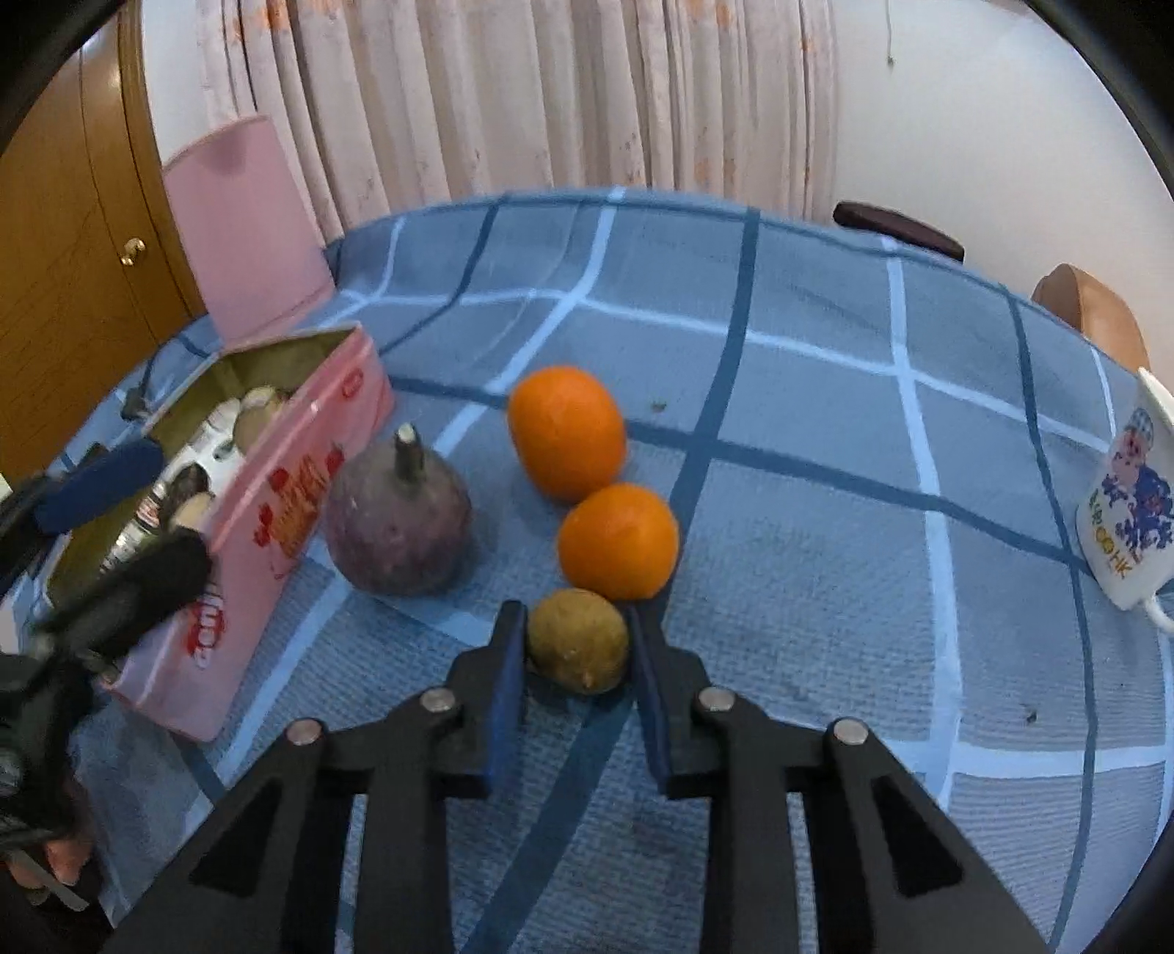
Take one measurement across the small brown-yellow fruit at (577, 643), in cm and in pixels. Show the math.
Real span ≈ 2.7 cm
Edge pixels: (577, 588), (577, 692)
Apparent span = 692 - 588 = 104 px
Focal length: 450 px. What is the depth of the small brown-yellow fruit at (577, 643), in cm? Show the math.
Distance from the camera = focal length * real span / apparent span = 450 * 2.7 / 104 = 11.7 cm
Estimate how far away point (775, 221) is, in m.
0.244
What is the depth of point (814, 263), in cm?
23.2
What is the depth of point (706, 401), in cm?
19.7
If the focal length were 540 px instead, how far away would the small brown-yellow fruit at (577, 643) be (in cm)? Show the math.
Distance from the camera = focal length * real span / apparent span = 540 * 2.7 / 104 = 14.0 cm
